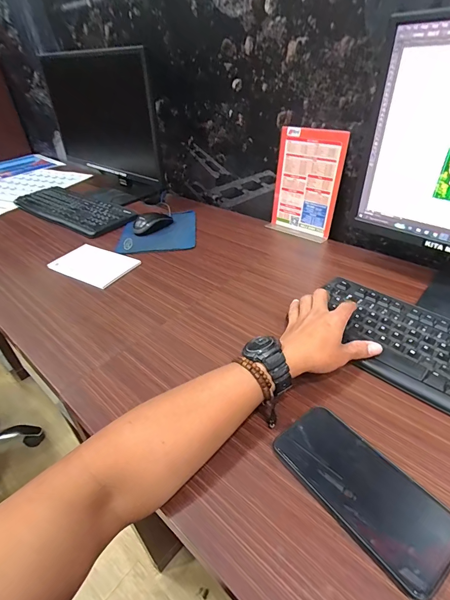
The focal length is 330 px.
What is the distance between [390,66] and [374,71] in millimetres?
119

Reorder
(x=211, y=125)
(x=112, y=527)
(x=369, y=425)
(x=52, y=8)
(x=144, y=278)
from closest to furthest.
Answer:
1. (x=112, y=527)
2. (x=369, y=425)
3. (x=144, y=278)
4. (x=211, y=125)
5. (x=52, y=8)

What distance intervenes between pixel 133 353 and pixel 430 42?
0.57 meters

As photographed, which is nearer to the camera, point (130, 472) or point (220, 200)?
point (130, 472)

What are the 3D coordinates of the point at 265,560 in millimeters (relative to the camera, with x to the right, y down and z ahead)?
(34, 220, 274)

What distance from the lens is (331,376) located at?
427 mm

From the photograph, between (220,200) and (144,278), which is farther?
(220,200)

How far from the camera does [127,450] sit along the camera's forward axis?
0.932 ft

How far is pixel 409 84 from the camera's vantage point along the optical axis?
18.03 inches

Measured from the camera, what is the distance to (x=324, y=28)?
58.5cm

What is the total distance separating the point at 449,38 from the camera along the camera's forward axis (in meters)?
0.41

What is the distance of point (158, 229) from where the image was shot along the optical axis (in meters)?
0.81

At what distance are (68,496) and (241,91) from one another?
2.655 ft

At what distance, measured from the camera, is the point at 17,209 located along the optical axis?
3.457 ft

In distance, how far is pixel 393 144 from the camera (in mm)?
502

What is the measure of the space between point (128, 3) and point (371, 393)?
3.510ft

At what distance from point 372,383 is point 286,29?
2.130 feet

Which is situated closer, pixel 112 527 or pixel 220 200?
pixel 112 527

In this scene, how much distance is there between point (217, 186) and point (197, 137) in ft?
0.45

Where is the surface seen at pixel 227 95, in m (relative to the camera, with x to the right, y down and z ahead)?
(0.004, -0.478, 0.776)

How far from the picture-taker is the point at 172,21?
79.5 cm

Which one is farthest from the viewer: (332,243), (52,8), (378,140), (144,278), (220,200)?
(52,8)

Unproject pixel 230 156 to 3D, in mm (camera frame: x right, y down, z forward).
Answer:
(14, -367, 846)
